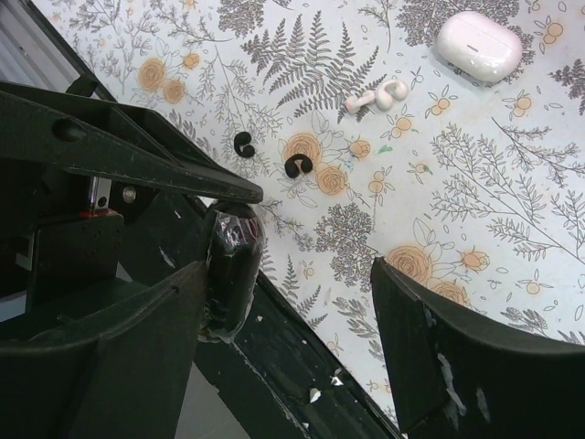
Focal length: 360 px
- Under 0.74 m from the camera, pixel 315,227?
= Yes
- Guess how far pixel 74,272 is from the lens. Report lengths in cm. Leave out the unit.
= 18.2
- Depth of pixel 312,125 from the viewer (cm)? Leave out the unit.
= 35.1
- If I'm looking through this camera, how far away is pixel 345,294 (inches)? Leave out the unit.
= 13.3
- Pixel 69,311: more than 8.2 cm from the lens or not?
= Yes
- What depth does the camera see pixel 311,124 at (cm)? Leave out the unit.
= 35.2
